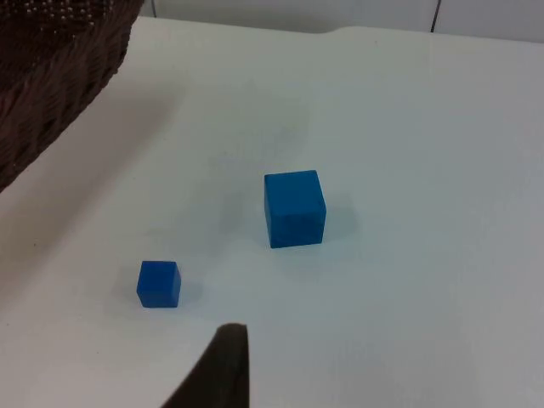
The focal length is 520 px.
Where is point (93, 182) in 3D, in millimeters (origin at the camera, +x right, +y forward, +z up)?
(-186, 545, 39)

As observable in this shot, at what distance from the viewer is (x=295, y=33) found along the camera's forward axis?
72.8cm

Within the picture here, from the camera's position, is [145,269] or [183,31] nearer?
[145,269]

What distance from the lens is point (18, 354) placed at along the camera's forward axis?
1.375 feet

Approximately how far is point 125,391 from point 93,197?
0.214 m

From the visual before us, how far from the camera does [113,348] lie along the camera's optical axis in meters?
0.421

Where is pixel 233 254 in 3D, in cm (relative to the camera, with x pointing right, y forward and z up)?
(-3.5, 48.1, -3.3)

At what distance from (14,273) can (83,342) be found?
105mm

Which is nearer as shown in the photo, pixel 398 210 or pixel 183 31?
pixel 398 210

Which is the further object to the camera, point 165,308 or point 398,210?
point 398,210

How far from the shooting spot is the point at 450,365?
408 millimetres

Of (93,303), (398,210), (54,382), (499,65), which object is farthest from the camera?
(499,65)

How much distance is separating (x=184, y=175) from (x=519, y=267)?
1.106ft

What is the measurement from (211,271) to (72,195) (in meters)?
0.177

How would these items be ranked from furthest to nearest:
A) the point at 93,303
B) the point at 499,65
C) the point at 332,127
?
1. the point at 499,65
2. the point at 332,127
3. the point at 93,303

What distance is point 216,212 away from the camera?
51.4 centimetres

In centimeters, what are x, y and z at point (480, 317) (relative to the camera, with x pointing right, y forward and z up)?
(17.4, 43.5, -8.2)

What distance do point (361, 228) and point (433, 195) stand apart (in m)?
0.089

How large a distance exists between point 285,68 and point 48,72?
14.79 inches

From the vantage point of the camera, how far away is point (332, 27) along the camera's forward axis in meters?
0.745

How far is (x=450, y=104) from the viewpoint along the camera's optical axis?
620 mm

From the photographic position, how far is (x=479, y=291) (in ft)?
1.481

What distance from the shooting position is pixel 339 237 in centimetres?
49.2
